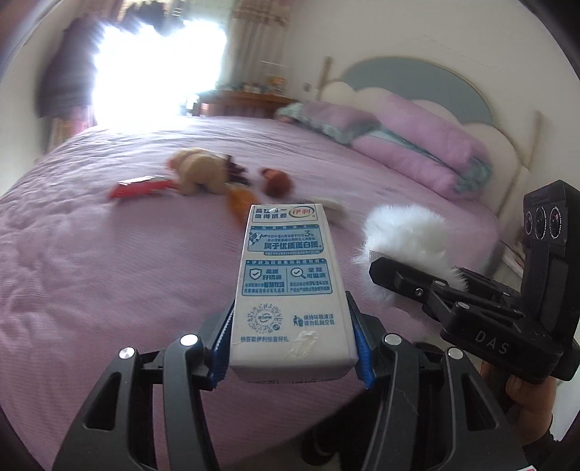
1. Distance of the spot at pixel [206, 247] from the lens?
23 centimetres.
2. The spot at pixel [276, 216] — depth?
15 centimetres.
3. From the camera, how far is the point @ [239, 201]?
29 centimetres.
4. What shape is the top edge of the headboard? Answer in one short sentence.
The top edge of the headboard is curved like an arch.
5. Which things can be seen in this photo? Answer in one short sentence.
There is a bed with pillows and a curved headboard, a bright window, a printed package, a white fluffy item, several small blurry items and a black gripper.
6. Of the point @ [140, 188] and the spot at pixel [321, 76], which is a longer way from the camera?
The spot at pixel [321, 76].
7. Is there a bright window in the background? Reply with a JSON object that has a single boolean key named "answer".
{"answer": true}
